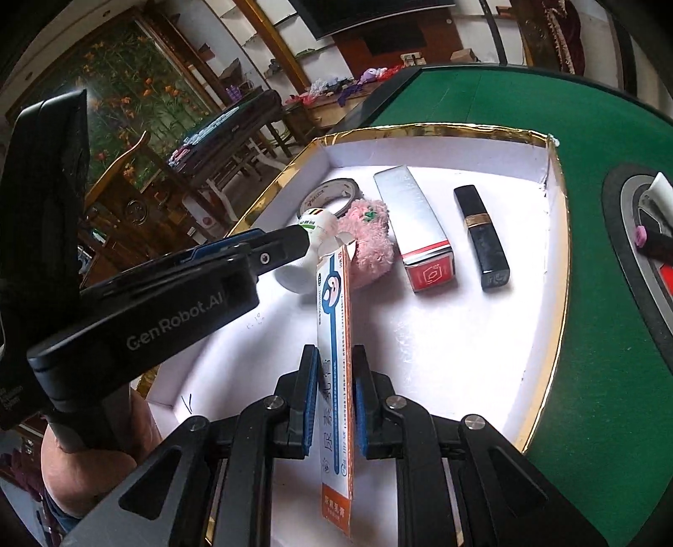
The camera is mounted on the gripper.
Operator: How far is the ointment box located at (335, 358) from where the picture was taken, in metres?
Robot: 0.101 metres.
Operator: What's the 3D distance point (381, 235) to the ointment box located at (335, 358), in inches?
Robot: 2.9 inches.
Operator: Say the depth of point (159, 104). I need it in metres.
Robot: 1.809 metres.
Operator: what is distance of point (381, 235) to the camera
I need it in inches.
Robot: 5.5 inches.
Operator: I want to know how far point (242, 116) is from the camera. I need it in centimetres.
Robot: 122.6 centimetres.
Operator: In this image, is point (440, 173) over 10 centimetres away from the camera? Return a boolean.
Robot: True
